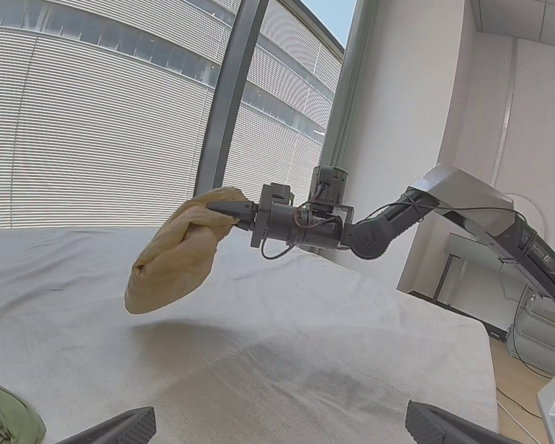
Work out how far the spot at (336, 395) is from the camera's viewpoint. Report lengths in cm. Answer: 37.9cm
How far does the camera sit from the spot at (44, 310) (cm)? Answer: 38.7cm
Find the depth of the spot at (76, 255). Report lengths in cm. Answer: 68.0cm
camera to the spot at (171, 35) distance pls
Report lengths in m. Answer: 1.226m
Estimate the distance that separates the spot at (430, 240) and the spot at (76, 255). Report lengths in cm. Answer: 257.0cm
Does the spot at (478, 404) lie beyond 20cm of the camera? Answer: yes
